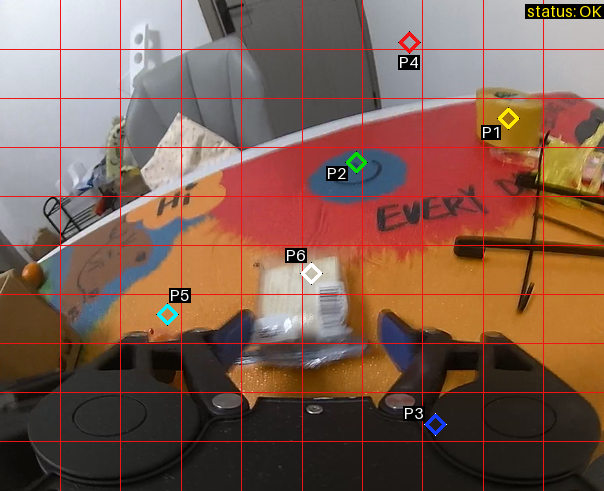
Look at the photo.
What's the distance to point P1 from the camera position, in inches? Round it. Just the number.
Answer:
9
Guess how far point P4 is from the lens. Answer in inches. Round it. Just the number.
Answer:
40
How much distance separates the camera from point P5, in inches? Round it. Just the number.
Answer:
8
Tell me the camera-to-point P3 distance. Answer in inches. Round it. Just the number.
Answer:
2
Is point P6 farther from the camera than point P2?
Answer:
No
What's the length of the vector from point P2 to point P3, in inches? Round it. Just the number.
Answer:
11
